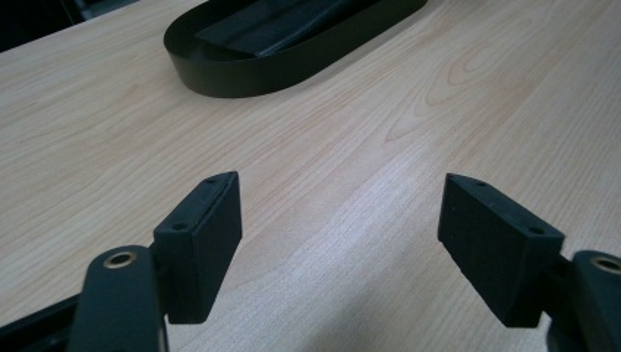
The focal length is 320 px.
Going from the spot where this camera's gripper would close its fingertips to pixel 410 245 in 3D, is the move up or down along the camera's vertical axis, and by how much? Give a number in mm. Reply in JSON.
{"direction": "down", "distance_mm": 25}

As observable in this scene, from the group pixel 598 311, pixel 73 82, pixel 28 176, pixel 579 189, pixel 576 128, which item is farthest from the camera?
pixel 73 82

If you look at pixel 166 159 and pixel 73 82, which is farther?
pixel 73 82

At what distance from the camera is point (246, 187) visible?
0.614ft

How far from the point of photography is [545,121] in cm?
19.3

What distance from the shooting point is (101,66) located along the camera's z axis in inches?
12.71

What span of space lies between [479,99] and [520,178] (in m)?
0.07

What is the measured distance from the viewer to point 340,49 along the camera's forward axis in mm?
265

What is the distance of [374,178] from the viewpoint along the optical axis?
180 millimetres

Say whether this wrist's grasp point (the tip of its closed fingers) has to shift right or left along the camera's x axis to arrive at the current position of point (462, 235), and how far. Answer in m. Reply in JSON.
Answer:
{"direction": "right", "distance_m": 0.033}

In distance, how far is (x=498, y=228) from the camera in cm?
7.4

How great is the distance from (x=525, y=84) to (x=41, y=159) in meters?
0.35

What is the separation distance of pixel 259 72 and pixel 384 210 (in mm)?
141

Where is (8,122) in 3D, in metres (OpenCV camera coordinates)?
(-0.258, -0.046, 0.270)

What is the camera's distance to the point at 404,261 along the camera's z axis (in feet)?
0.47

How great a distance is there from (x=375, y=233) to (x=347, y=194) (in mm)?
28

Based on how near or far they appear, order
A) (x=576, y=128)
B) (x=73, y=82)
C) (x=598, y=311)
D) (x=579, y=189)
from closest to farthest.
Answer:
(x=598, y=311) < (x=579, y=189) < (x=576, y=128) < (x=73, y=82)

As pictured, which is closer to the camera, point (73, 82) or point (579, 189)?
point (579, 189)

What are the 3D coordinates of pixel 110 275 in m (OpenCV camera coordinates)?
(-0.039, 0.019, 0.062)

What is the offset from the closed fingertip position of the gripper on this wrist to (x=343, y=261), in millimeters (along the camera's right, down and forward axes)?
(6, 32, 35)

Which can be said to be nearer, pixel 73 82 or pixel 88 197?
pixel 88 197

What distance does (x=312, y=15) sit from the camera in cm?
29.0

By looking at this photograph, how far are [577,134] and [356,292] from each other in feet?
0.53

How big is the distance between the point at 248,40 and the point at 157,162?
0.13 m

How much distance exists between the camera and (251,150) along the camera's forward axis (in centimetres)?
20.8

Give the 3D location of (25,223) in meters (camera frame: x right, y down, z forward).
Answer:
(-0.170, 0.028, 0.188)

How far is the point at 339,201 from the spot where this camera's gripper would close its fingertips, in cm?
5.9
